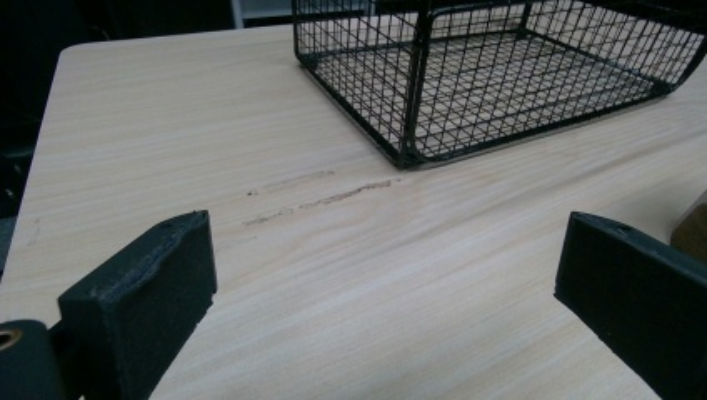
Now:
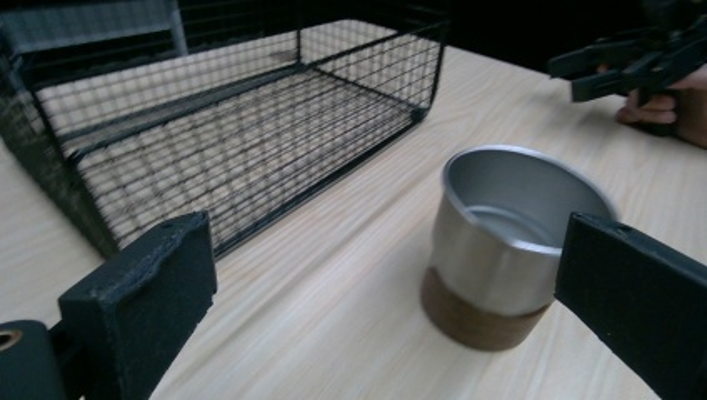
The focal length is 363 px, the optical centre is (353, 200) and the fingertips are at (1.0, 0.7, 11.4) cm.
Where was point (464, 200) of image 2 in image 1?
out of view
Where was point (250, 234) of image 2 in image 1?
[490, 146]
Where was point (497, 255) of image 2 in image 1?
out of view
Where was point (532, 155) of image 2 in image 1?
out of view
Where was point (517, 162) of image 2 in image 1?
out of view
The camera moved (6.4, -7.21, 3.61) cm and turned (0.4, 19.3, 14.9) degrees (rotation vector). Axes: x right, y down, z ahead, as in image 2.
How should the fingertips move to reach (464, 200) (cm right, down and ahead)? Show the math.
Same point in image 1: out of view, so can't triangulate
Depth by eye ~ 21.3 cm
Right of the camera = (x - centre x) * depth / focal length = (464 - 353) * 21.3 / 363 = 6.5 cm
Down from the camera = (y - centre y) * depth / focal length = (200 - 200) * 21.3 / 363 = 0.0 cm
From the fingertips = (right, down, depth) - fingertips = (6.5, 0.0, 21.3) - (1.0, 0.7, 11.4) = (5.5, -0.7, 9.9) cm
Between the fingers? no
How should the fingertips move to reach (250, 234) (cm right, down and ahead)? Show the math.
Same point in image 1: (490, 146)
Lens distortion: small
Without the rotation = (490, 146) rotated by (-0.4, -19.3, -14.9) degrees = (346, 136)
Parallax in y = 136 - 234 = -98 px
Pixels from centre = 136 - 200 = -64 px
Depth = (focal length * move down - pixels from centre * move ahead) / parallax = (363 * (-7.21) - (-64) * 3.61) / (-98) = (-2617.23 - (-231.04)) / (-98) = -2386.19 / (-98) = 24.3 cm
Right of the camera = (x - centre x) * depth / focal length = (250 - 353) * 24.3 / 363 = -6.9 cm
Down from the camera = (y - centre y) * depth / focal length = (234 - 200) * 24.3 / 363 = 2.3 cm
From the fingertips = (right, down, depth) - fingertips = (-6.9, 2.3, 24.3) - (1.0, 0.7, 11.4) = (-7.9, 1.6, 12.9) cm
Between the fingers? no
